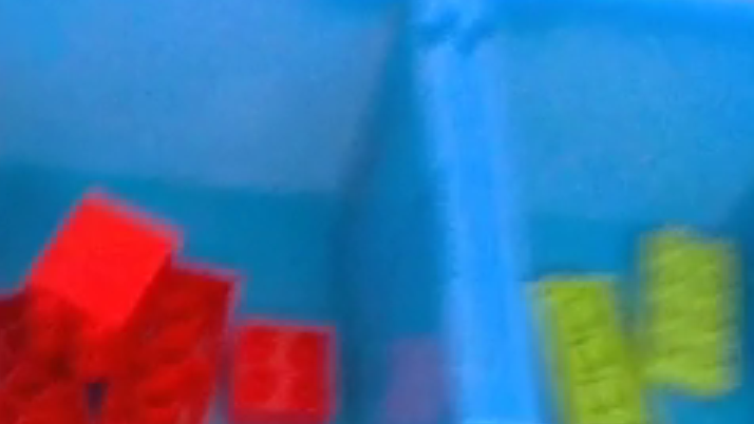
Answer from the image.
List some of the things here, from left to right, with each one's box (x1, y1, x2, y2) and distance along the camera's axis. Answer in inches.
- red toy brick: [25, 193, 177, 348], 14.3 in
- lime green toy brick: [640, 228, 741, 396], 18.1 in

